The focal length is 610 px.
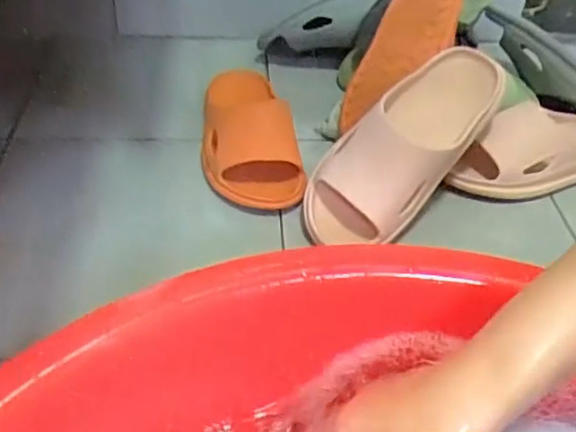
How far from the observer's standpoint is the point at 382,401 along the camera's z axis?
0.320 m

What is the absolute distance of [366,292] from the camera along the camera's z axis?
0.357 m

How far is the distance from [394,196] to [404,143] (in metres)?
0.050

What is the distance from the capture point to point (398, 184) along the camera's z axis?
22.30 inches

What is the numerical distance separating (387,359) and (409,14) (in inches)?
18.88

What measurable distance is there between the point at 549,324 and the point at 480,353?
3.5 centimetres

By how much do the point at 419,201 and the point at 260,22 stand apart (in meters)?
0.494

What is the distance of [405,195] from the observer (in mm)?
572

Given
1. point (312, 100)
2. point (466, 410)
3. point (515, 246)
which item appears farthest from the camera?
point (312, 100)

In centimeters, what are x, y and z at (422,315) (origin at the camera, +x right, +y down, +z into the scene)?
(8.0, 5.9, 36.4)

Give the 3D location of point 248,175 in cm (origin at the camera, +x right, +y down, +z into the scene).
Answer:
(-4.2, -4.3, 64.0)

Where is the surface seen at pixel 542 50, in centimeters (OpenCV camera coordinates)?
(32.3, -21.0, 77.5)

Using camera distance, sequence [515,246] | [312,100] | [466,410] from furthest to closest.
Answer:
[312,100]
[515,246]
[466,410]

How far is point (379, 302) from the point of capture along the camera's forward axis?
36.1 cm

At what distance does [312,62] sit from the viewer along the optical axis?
862mm

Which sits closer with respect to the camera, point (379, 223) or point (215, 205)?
point (379, 223)

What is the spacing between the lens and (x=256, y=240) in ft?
2.049

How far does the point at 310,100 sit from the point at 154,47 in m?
0.269

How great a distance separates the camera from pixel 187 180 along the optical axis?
65.4cm

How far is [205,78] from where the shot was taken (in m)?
0.997

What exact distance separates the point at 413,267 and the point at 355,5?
60.7 cm

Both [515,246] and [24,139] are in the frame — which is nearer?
[515,246]

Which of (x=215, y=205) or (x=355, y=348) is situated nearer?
(x=355, y=348)
